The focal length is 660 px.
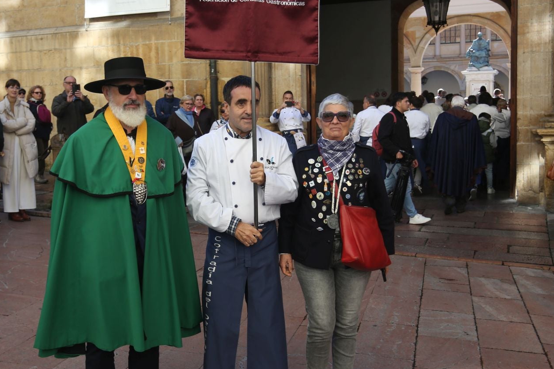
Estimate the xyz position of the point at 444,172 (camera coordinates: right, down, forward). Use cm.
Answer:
(232, -16, 929)

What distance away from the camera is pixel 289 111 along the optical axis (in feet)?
30.9

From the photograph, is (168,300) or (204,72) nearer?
(168,300)

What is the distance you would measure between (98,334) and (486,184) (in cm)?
1000

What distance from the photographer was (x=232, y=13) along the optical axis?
337cm

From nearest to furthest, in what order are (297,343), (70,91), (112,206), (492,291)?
(112,206)
(297,343)
(492,291)
(70,91)

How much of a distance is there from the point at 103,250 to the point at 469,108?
411 inches

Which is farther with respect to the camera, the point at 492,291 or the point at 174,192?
the point at 492,291

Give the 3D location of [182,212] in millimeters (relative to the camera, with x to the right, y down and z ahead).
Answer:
(-486, 143, 3392)

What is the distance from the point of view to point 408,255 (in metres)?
6.98

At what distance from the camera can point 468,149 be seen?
9.25 meters

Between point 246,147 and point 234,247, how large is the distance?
1.69 feet

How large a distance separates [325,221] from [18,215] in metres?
6.52

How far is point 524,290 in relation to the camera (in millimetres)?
5776

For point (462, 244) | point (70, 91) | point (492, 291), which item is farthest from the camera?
point (70, 91)

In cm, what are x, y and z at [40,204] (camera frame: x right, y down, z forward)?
(-352, 30, 975)

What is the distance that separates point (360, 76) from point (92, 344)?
54.3 ft

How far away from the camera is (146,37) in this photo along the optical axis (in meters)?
11.3

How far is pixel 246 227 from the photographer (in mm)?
3211

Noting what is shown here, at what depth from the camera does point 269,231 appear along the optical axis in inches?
134

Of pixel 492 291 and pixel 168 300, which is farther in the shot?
pixel 492 291

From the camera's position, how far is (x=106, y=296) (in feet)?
10.1

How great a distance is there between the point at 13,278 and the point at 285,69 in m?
6.05
